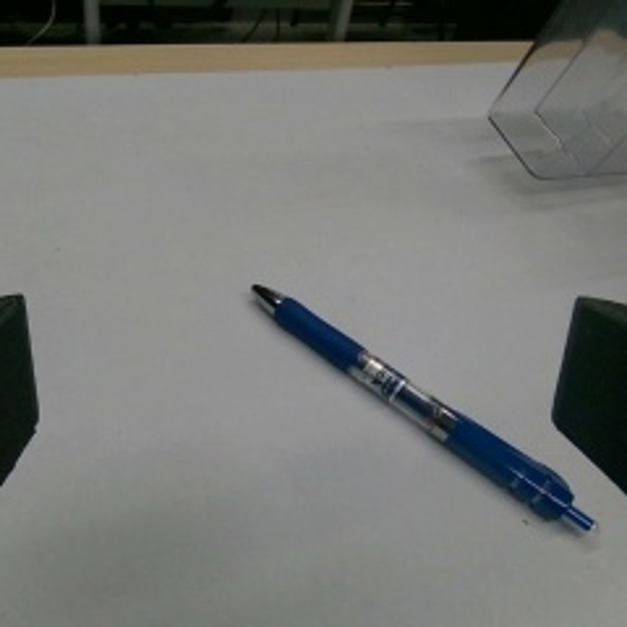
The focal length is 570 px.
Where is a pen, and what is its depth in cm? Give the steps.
Pixel: (518, 474)
Edge pixels: (258, 284), (593, 527)
Size in the image = sqrt((593 - 258)^2 + (527 - 284)^2) = 414 px
Physical size: about 15.0 cm
Distance from the camera = focal length * physical size / size in the image = 570 * 15.0 / 414 = 20.7 cm
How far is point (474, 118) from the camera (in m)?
0.40
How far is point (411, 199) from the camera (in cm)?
31.9
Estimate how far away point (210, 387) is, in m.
0.21
